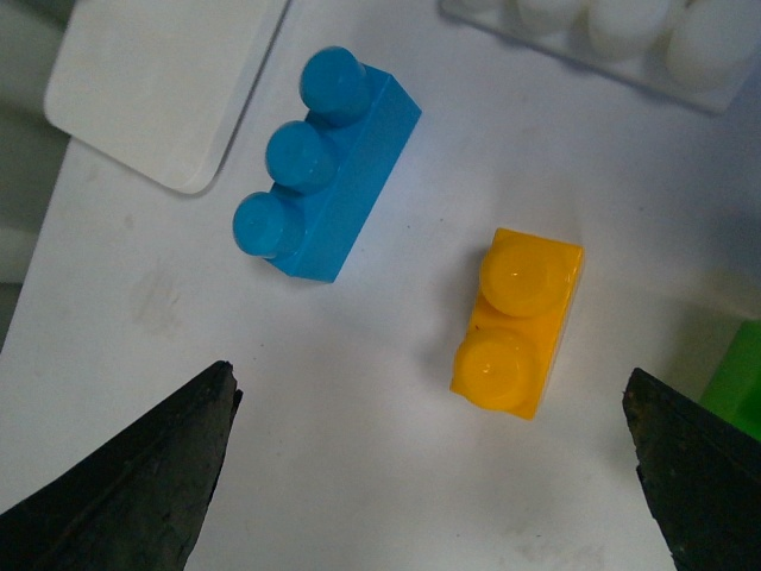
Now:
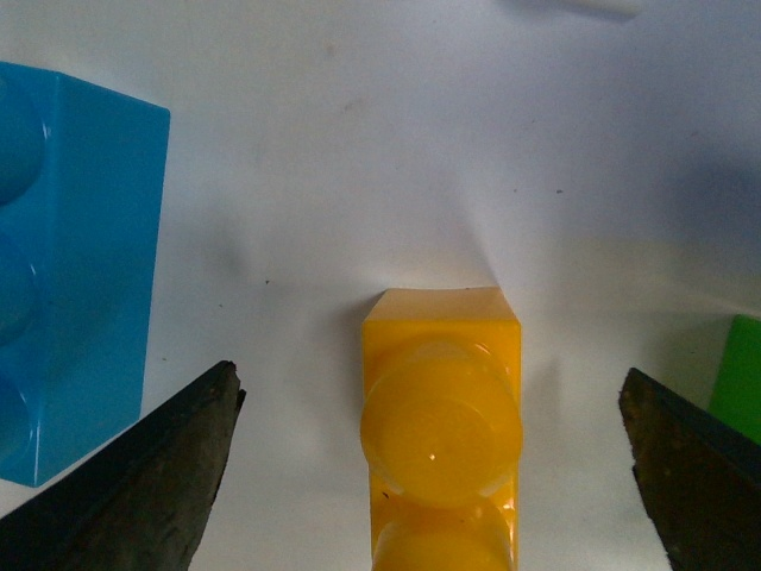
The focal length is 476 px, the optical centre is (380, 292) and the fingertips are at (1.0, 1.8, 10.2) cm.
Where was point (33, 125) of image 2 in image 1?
[370, 96]
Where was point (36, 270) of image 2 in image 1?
[339, 169]
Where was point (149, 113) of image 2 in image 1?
[413, 109]
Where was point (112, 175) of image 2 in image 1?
[387, 133]
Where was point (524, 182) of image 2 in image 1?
[620, 198]
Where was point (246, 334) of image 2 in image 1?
[417, 248]
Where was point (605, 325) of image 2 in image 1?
[649, 302]
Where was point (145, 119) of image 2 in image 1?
[410, 112]
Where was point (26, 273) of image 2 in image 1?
[335, 167]
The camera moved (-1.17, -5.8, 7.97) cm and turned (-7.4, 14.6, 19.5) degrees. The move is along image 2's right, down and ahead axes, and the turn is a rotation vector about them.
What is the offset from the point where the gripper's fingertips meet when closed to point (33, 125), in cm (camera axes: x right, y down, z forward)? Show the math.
Match in image 1: (370, 96)
Lens distortion: small
Corrected for the turn = (370, 96) rotated by (7.4, -14.6, -19.5) degrees = (156, 45)
Disparity in x = 156 - 33 = 123 px
Pixels from centre = 156 - 380 = -224 px
Depth = (focal length * move right - pixels from centre * move ahead) / disparity = (476 * (-1.17) - (-224) * 7.97) / 123 = (-556.92 - (-1785.28)) / 123 = 1228.36 / 123 = 10.0 cm
Right of the camera = (x - centre x) * depth / focal length = (33 - 380) * 10.0 / 476 = -7.3 cm
Down from the camera = (y - centre y) * depth / focal length = (125 - 292) * 10.0 / 476 = -3.5 cm
Offset = (right, down, depth) - fingertips = (-7.3, -3.5, 10.0) - (1.0, 1.8, 10.2) = (-8.3, -5.3, -0.2) cm
Would the fingertips close on that exact spot? no
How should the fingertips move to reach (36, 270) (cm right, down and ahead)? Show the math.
Match in image 1: (339, 169)
Lens distortion: small
Corrected for the turn = (339, 169) rotated by (7.4, -14.6, -19.5) degrees = (153, 136)
Disparity in y = 136 - 270 = -134 px
Pixels from centre = 136 - 292 = -156 px
Depth = (focal length * move down - pixels from centre * move ahead) / disparity = (476 * (-5.8) - (-156) * 7.97) / (-134) = (-2760.8 - (-1243.32)) / (-134) = -1517.48 / (-134) = 11.3 cm
Right of the camera = (x - centre x) * depth / focal length = (36 - 380) * 11.3 / 476 = -8.2 cm
Down from the camera = (y - centre y) * depth / focal length = (270 - 292) * 11.3 / 476 = -0.5 cm
Offset = (right, down, depth) - fingertips = (-8.2, -0.5, 11.3) - (1.0, 1.8, 10.2) = (-9.2, -2.3, 1.1) cm
Would the fingertips close on that exact spot? no
